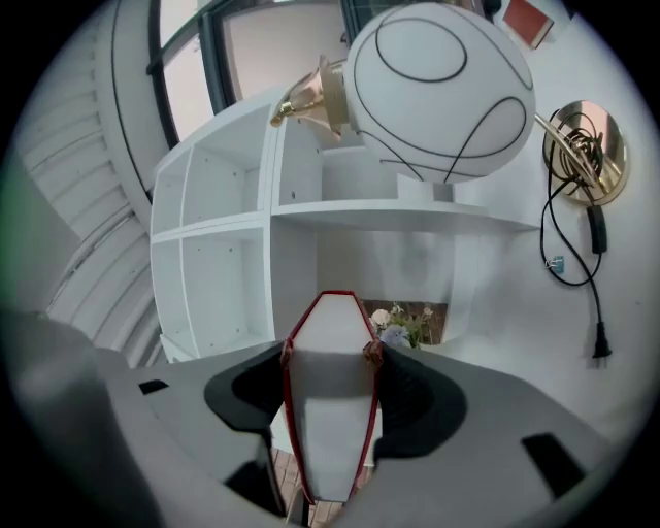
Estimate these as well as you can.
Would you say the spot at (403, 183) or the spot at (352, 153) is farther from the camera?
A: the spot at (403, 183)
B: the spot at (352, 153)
B
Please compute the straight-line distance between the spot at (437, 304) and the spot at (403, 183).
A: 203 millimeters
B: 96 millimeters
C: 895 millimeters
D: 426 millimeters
C
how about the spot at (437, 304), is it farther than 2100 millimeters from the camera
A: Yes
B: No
B
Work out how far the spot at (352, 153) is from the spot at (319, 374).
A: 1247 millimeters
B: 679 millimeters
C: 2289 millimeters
B
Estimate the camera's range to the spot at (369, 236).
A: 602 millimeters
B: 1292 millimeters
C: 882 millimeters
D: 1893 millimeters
C
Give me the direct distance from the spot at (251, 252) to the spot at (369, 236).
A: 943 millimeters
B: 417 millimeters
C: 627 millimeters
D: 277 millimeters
C
